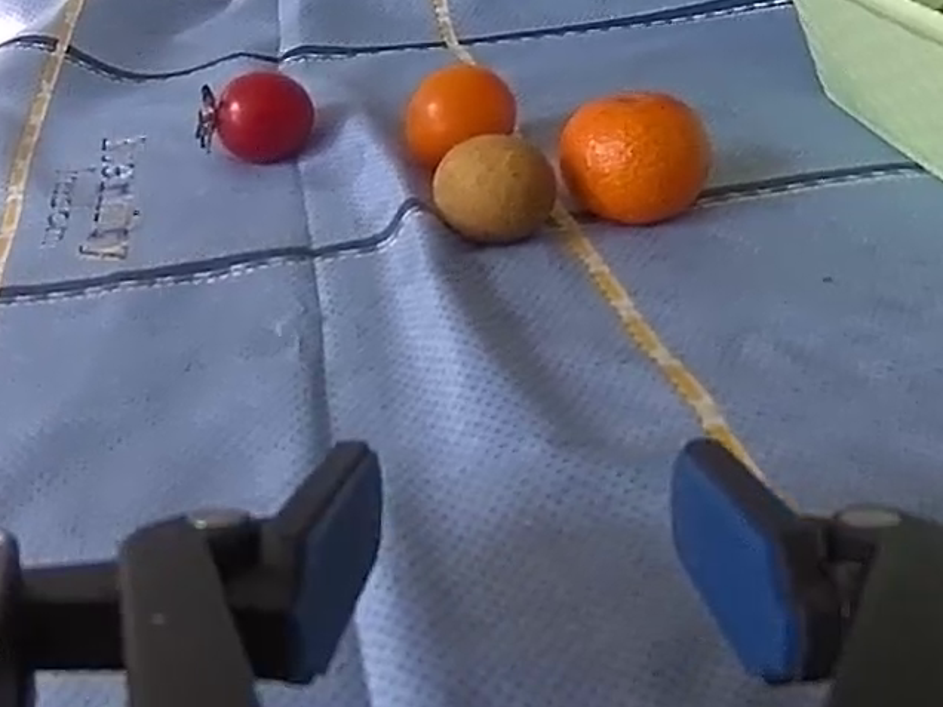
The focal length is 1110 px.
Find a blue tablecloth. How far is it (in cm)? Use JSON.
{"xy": [162, 378], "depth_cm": 22.0}
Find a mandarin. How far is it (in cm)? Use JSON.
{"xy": [636, 159], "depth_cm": 26.5}
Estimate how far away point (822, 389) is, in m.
0.21
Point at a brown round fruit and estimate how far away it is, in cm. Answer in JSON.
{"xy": [495, 188], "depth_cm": 25.9}
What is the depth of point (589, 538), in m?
0.18
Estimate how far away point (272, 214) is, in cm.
28.6
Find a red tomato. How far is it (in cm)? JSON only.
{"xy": [266, 114], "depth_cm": 30.8}
